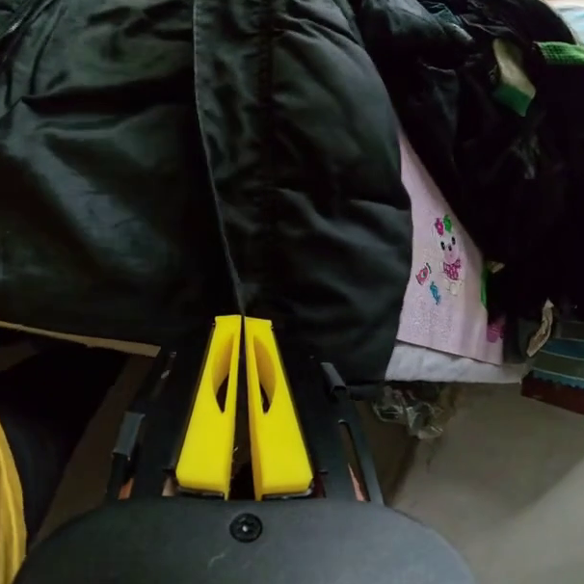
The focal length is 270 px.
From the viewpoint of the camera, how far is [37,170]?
10.6cm

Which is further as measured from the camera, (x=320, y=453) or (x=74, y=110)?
(x=74, y=110)

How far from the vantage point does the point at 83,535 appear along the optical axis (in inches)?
1.09

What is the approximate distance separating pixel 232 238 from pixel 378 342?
0.454 ft

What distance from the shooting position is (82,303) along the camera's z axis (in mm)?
140

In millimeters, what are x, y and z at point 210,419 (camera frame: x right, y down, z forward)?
(-22, 35, 66)

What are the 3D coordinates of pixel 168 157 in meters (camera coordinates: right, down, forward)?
(-0.076, -0.089, 0.152)

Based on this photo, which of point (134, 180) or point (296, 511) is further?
point (134, 180)

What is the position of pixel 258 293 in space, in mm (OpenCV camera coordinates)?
(-23, 1, 191)

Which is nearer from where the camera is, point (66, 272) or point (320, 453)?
point (320, 453)

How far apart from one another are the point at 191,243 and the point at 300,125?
106mm

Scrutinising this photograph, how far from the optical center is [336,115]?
0.164m

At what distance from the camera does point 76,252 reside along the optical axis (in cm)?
13.0

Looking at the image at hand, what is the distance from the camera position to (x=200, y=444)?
0.059 m

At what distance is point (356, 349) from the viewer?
207mm

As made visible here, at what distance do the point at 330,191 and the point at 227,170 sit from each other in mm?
71

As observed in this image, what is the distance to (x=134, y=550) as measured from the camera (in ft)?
0.096

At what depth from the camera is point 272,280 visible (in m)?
0.191

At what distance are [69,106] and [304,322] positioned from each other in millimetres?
226

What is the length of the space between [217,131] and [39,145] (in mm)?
118

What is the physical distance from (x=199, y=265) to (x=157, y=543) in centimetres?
15.8
